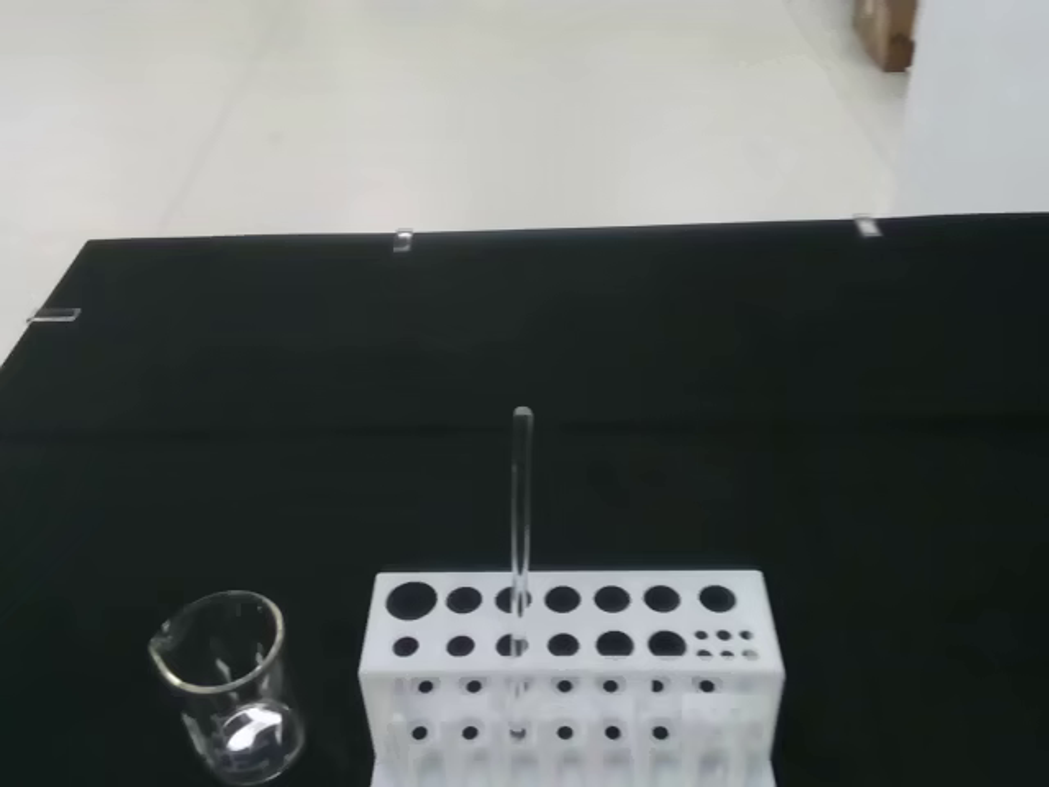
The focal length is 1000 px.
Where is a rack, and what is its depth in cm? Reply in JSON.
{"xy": [572, 676], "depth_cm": 53.6}
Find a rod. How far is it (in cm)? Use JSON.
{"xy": [518, 543], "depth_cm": 51.3}
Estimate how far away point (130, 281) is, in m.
1.032
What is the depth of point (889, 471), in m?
0.782
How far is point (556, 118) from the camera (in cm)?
301.2
